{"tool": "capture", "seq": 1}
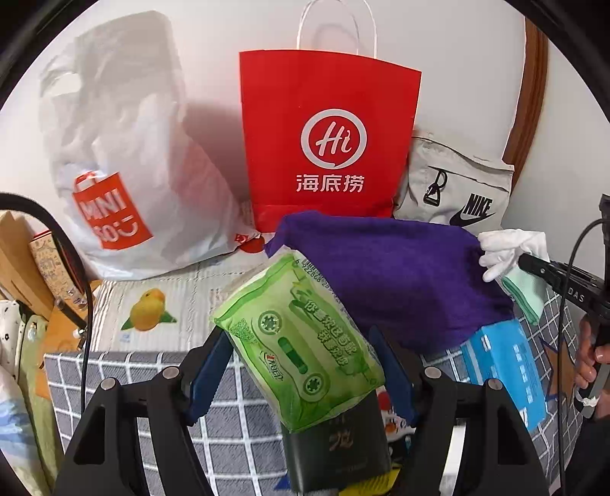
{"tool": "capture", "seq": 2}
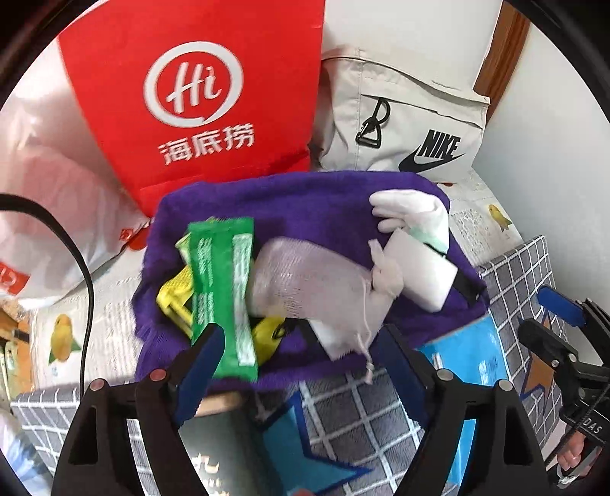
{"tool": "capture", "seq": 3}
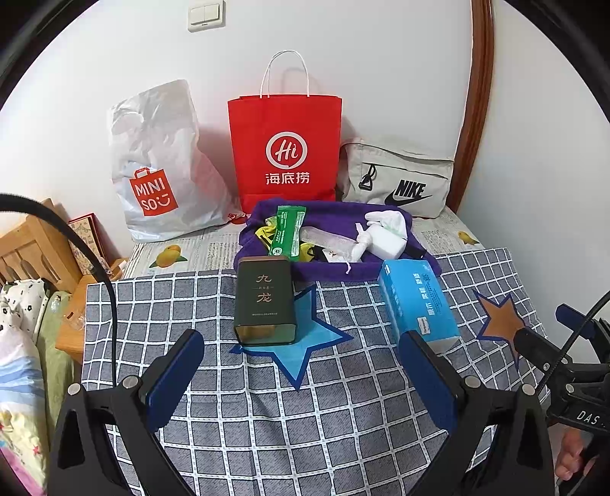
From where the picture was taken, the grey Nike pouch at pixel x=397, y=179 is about 50.7 cm away.
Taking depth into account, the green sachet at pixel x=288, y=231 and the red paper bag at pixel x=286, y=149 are 18.2 cm apart.
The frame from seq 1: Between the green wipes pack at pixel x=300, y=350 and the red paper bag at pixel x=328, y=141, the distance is 26.3 cm.
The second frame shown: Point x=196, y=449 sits 10.9 cm from the camera.
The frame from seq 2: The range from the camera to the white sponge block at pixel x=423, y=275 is 20.4 cm.
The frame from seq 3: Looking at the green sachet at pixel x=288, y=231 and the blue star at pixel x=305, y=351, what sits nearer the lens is the blue star.
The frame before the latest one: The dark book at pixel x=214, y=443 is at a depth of 11.4 cm.
